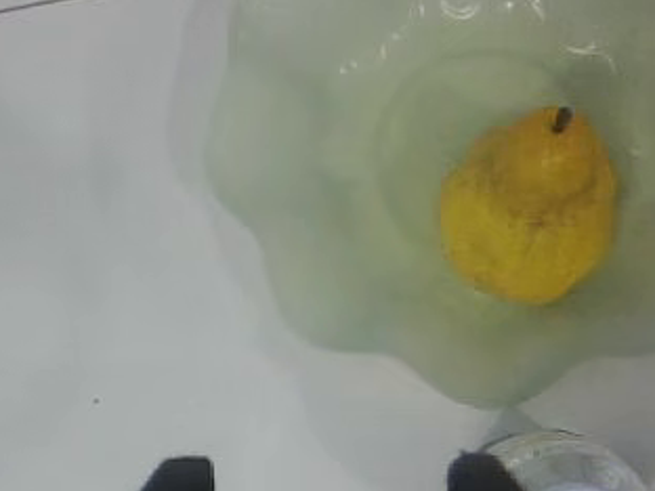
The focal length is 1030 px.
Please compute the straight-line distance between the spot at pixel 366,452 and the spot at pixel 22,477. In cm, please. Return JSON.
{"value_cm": 15.0}
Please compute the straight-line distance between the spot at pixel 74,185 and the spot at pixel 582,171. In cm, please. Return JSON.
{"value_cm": 23.0}
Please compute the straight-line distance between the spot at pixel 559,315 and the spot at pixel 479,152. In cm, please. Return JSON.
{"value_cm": 7.1}
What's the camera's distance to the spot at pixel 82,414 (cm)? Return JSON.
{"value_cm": 44.6}
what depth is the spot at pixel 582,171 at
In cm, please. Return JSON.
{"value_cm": 36.1}
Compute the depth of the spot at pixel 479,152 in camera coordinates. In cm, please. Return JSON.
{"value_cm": 39.3}
